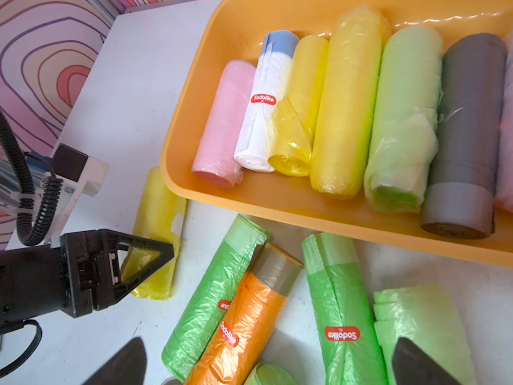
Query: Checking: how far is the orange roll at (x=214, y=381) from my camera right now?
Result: 22.1 centimeters
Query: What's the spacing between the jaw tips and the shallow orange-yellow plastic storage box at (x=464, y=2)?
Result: 33.0 centimeters
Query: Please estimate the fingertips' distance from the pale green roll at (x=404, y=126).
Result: 18.1 centimeters
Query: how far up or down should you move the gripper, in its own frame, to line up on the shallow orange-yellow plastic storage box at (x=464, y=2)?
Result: up: 13.5 centimeters
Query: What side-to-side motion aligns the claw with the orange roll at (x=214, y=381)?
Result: left: 4.6 centimeters
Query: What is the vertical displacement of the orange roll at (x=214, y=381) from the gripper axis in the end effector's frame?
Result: down: 13.7 centimeters
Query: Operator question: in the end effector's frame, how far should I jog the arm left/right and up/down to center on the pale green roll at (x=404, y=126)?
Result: right: 10.2 centimeters; up: 4.8 centimeters
